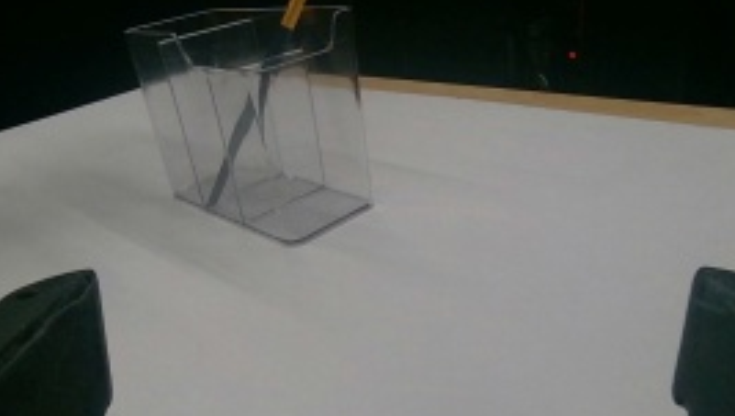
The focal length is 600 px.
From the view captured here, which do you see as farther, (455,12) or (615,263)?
(455,12)

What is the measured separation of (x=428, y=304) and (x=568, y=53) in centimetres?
200.2

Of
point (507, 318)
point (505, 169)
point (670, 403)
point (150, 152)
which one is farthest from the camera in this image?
point (150, 152)

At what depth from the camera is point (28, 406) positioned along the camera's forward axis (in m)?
0.062

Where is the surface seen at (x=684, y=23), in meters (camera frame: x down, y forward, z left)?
(-0.473, 1.622, -0.815)

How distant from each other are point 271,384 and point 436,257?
0.101 m

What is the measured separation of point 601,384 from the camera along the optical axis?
190mm

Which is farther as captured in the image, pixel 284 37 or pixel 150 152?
pixel 150 152

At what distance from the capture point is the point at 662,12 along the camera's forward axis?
1.687m

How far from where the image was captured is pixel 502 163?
364mm

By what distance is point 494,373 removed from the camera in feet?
0.655

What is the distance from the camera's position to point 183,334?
0.778 feet

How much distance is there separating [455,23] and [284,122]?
158.2 cm

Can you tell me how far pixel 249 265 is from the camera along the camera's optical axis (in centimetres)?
28.4

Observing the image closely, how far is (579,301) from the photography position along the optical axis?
0.760 feet

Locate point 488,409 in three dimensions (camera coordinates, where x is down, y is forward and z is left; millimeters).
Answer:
(63, 185, -38)

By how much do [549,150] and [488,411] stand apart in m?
0.226

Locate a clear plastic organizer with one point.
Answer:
(254, 119)
